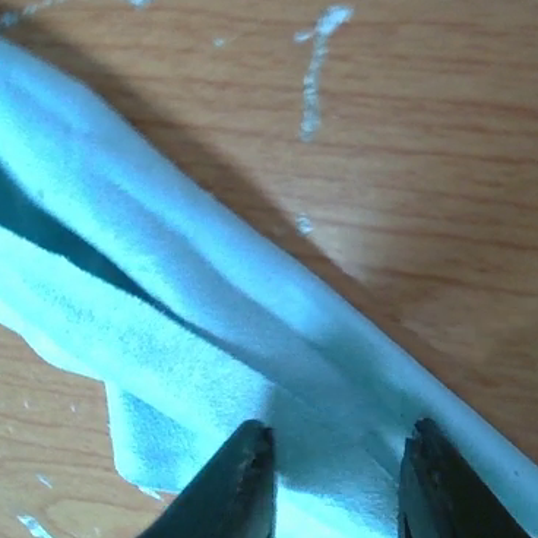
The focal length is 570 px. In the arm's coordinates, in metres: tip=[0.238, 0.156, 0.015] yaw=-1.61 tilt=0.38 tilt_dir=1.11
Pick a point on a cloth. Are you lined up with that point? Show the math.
Cloth: pixel (155, 278)
Where the gripper would land: (339, 440)
Gap right in the picture ≈ -0.029 m
Gap up in the picture ≈ 0.028 m
Picture right, in the arm's axes = (cos(yaw), sin(yaw)) = (cos(-1.61), sin(-1.61)) = (-0.039, -0.999)
Picture up, in the arm's axes = (-sin(yaw), cos(yaw)) = (0.999, -0.039)
Move = gap right * picture right + gap up * picture up = -0.029 * (-0.039, -0.999) + 0.028 * (0.999, -0.039) = (0.029, 0.028) m
New position = tip + move = (0.238, 0.156) + (0.029, 0.028) = (0.267, 0.184) m
Length of the move = sqrt(0.029^2 + 0.028^2) = 0.040 m
Lined up (within 0.02 m)? 0.040 >= 0.02, so no
